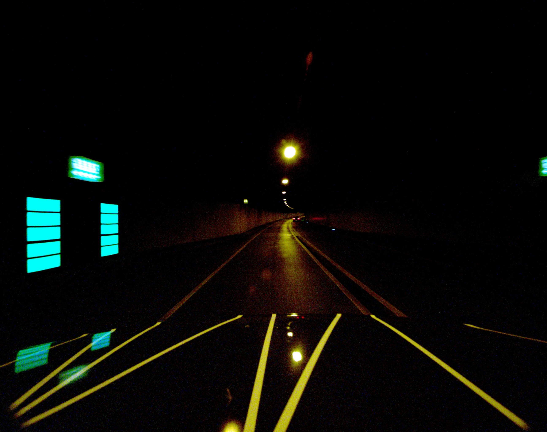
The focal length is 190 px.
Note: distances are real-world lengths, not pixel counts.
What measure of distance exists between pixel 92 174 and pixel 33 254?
2.30 m

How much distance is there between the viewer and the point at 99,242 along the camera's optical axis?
6182 millimetres

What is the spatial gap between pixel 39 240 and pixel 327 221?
2461 cm

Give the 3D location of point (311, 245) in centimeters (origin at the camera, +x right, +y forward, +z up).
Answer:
(198, 1031, -146)

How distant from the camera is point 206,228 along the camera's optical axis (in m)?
12.2

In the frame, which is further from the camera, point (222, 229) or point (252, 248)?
point (222, 229)

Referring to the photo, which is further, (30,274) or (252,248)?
(252,248)

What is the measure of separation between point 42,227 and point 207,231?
25.2 feet

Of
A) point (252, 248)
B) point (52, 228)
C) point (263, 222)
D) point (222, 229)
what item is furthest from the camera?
point (263, 222)

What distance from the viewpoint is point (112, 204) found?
6694 millimetres

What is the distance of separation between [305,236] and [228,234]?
19.4 ft

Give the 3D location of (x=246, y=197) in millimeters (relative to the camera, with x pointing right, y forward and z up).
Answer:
(-2873, 19395, 2051)

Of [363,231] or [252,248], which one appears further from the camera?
[363,231]

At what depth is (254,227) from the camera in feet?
80.8

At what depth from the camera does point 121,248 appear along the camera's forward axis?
706 centimetres

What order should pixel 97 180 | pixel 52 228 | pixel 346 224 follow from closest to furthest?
pixel 52 228, pixel 97 180, pixel 346 224

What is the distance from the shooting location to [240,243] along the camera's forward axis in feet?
40.2

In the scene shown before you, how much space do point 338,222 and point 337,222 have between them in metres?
0.46

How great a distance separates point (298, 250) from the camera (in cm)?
897

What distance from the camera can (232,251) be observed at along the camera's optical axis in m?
9.65

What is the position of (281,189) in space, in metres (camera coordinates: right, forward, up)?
(0.89, 24.48, 3.59)

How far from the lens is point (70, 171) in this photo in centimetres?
536

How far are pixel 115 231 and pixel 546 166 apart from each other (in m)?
14.1
